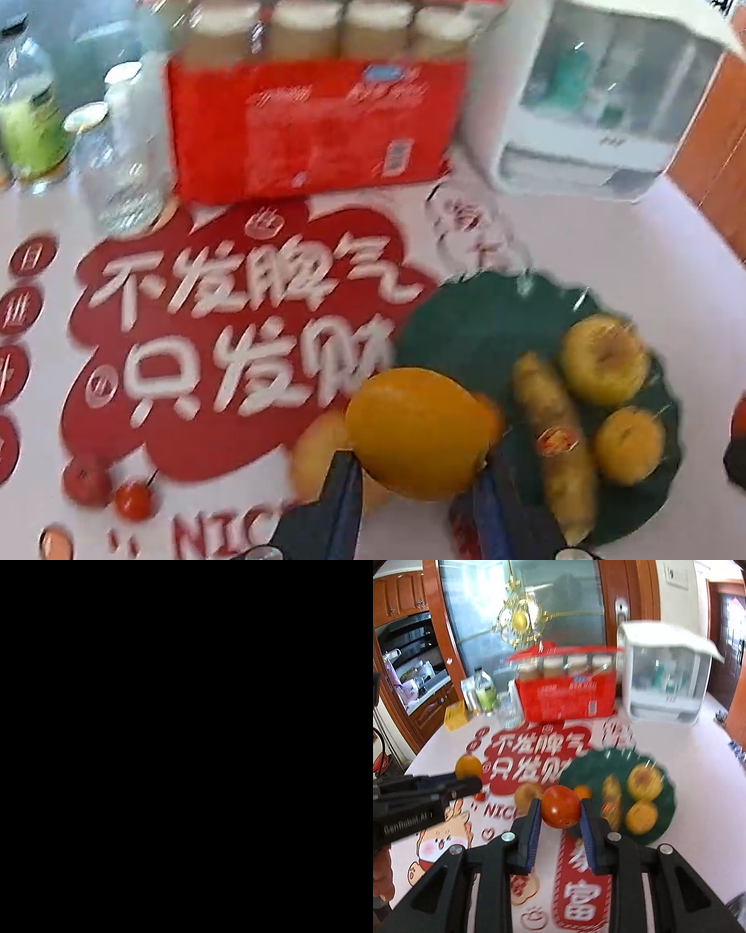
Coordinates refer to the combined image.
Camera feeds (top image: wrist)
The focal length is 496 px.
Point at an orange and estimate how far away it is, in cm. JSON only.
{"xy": [422, 434], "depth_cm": 10.9}
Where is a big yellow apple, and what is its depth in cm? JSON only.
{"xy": [602, 357], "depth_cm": 35.1}
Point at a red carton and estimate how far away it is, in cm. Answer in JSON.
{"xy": [317, 119], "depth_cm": 40.1}
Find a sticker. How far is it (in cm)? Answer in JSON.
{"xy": [554, 442], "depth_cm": 31.7}
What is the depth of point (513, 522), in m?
0.09
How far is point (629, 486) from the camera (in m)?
0.33
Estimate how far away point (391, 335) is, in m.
0.40
